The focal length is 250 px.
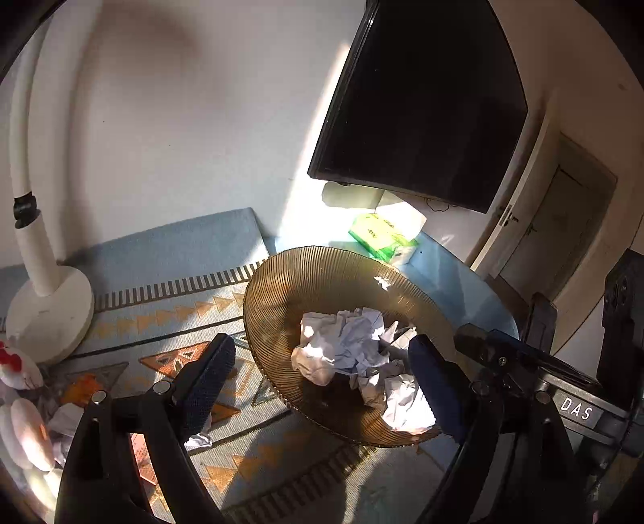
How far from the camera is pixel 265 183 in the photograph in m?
0.371

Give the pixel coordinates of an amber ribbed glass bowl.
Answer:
(281, 290)

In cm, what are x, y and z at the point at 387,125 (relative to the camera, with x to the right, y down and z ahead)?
(9.6, -20.0, 29.4)

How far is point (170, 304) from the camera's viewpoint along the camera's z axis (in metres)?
0.261

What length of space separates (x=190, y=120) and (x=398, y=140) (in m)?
0.295

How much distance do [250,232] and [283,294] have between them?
135 mm

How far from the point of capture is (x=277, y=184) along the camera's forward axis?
1.272ft

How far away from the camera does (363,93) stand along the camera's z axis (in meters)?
0.241

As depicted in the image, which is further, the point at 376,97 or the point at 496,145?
the point at 496,145

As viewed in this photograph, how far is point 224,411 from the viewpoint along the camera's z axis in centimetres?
19.0

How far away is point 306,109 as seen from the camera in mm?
322

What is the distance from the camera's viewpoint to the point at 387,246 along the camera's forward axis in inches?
19.12

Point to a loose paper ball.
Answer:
(197,439)

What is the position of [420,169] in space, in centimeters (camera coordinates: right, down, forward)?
(18.5, -18.1, 40.1)

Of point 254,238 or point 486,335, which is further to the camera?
point 254,238

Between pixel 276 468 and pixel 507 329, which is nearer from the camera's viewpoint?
pixel 276 468

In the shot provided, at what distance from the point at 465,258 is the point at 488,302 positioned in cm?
139.3

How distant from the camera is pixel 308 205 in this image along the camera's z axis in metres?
0.456

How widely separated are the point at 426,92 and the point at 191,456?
1.726ft

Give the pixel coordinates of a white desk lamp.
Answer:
(40,290)
